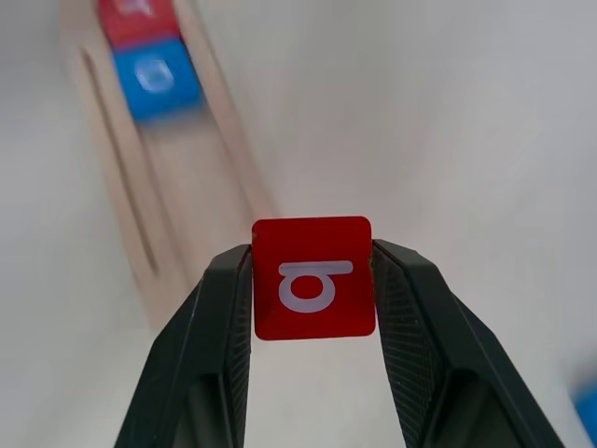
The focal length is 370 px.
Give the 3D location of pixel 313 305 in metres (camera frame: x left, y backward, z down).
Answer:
(-0.006, -0.099, 0.022)

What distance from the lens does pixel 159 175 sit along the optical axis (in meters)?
0.156

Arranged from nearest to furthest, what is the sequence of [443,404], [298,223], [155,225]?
[443,404] < [298,223] < [155,225]

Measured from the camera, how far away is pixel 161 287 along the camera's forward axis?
14.7 centimetres

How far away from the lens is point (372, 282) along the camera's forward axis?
0.098 m

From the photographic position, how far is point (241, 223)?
0.512 ft

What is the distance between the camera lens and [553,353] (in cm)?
15.7

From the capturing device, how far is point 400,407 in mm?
77

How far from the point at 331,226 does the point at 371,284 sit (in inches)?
0.75

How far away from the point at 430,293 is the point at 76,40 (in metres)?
0.178

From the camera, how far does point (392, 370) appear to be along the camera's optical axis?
83 mm

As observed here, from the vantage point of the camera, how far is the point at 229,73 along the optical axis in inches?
6.54

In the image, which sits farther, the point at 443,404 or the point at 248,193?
the point at 248,193

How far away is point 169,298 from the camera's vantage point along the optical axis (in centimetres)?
14.7

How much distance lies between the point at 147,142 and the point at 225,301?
0.112 m

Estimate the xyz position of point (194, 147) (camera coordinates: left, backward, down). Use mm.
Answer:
(43, -160, -33)

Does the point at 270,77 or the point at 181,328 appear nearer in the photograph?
the point at 181,328

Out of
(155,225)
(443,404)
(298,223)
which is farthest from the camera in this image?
(155,225)

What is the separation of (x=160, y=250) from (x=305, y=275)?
0.078m

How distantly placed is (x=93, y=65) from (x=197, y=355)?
15.1 centimetres

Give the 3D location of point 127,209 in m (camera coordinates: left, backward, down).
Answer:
(0.069, -0.152, -0.006)

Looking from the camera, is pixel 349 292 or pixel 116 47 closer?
pixel 349 292
